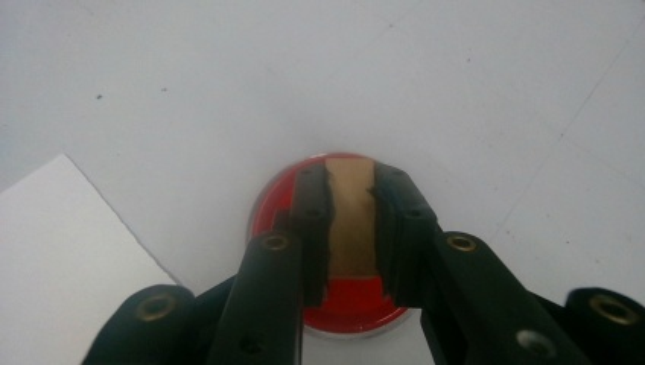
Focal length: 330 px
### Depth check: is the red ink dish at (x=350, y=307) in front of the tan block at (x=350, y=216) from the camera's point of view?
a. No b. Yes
a

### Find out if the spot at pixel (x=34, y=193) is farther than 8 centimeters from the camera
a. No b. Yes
b

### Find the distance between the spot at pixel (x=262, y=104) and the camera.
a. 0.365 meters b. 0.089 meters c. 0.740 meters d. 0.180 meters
d

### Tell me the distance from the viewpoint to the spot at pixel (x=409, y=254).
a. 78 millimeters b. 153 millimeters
a

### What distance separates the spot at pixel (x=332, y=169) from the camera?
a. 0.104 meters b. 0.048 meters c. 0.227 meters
a

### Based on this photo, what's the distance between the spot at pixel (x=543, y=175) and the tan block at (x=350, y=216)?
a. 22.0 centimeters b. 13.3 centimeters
b

